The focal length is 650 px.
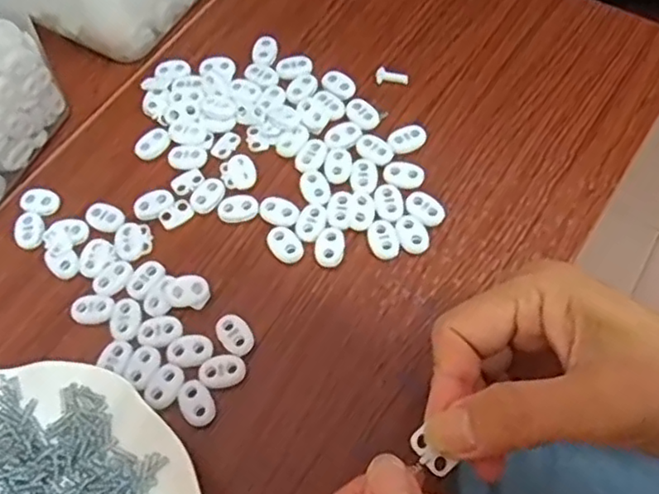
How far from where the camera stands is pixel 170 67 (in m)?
0.411

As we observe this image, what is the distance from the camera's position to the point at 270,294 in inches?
13.37

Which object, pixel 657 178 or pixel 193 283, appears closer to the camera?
pixel 193 283

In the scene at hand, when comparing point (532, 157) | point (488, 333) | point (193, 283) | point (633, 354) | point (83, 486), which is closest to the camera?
point (633, 354)

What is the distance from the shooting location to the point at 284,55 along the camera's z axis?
0.411 metres

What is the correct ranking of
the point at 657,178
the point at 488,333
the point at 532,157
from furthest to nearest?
the point at 657,178 > the point at 532,157 > the point at 488,333

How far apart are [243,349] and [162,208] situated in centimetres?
9.8

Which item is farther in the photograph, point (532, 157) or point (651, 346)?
point (532, 157)

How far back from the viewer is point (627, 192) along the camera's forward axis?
92.0 centimetres

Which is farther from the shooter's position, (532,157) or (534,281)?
(532,157)

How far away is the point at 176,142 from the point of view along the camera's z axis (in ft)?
1.262

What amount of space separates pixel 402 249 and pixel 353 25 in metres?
0.166

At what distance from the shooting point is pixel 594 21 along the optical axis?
0.403m

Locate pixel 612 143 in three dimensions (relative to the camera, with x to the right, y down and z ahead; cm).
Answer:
(16.0, -5.8, 36.8)

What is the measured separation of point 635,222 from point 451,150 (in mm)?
646

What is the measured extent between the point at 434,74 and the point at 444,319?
0.206 m

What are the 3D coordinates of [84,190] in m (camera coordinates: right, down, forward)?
(-0.143, -0.033, 0.380)

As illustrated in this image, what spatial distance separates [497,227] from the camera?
352 millimetres

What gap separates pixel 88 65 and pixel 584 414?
1.192 feet

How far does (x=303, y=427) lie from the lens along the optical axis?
31.4 cm

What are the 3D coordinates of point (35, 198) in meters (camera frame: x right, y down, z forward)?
(-0.169, -0.028, 0.373)

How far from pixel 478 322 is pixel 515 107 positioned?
7.41 inches

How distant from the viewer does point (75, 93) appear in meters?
0.413
